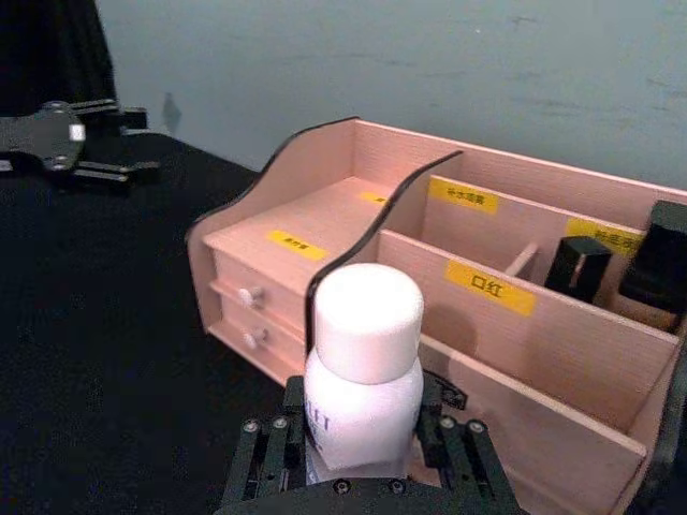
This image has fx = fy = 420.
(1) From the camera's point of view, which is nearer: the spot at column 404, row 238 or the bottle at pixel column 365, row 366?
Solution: The bottle at pixel column 365, row 366 is closest.
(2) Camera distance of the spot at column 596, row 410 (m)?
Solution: That's 0.222 meters.
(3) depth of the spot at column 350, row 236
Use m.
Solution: Roughly 0.305 meters.
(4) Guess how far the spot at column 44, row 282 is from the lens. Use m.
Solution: Around 0.394 meters.
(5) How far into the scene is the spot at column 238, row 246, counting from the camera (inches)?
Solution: Maybe 11.4 inches.
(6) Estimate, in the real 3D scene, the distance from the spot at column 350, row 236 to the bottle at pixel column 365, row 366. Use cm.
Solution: The distance is about 18.7 centimeters.
